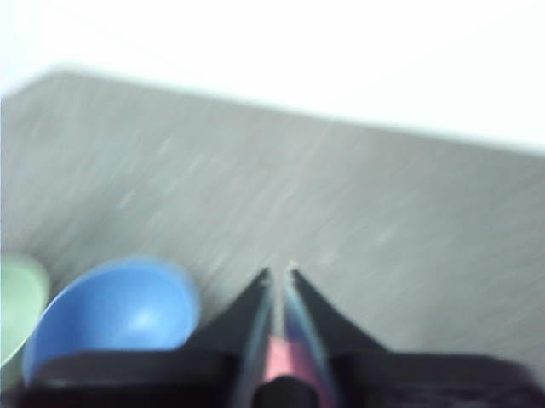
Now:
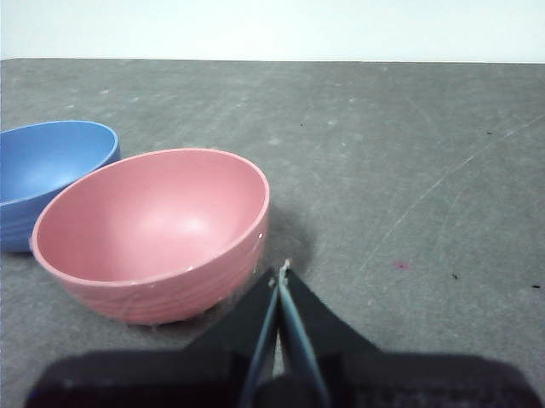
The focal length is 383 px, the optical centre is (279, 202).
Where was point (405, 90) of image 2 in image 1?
[466, 191]
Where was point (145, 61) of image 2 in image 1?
[202, 97]
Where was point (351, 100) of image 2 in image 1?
[409, 199]
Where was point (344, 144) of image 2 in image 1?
[401, 274]
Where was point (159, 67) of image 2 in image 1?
[216, 110]
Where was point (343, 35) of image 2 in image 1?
[408, 103]
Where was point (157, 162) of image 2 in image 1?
hidden
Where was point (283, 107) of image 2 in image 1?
[340, 199]
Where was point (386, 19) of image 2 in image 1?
[456, 96]
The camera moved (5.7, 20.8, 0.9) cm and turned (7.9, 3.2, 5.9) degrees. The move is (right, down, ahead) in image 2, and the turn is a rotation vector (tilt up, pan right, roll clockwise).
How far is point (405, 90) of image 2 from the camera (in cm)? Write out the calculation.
In image 1: (466, 191)
Lens distortion: small
Corrected for the turn = (466, 191) rotated by (-7.9, -3.2, -5.9) degrees = (441, 226)
Disparity in y = 226 − 90 = 136 px
Pixels from centre = 226 − 202 = 24 px
Depth = (focal length × move down − pixels from centre × move ahead) / disparity = (383 × 20.8 − 24 × 0.9) / 136 = (7966.4 − 21.6) / 136 = 7944.8 / 136 = 58.4 cm
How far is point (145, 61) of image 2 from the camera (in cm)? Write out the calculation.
In image 1: (202, 97)
Lens distortion: small
Corrected for the turn = (202, 97) rotated by (-7.9, -3.2, -5.9) degrees = (174, 160)
Disparity in y = 160 − 61 = 99 px
Pixels from centre = 160 − 202 = -42 px
Depth = (focal length × move down − pixels from centre × move ahead) / disparity = (383 × 20.8 − (-42) × 0.9) / 99 = (7966.4 − (-37.8)) / 99 = 8004.2 / 99 = 80.9 cm
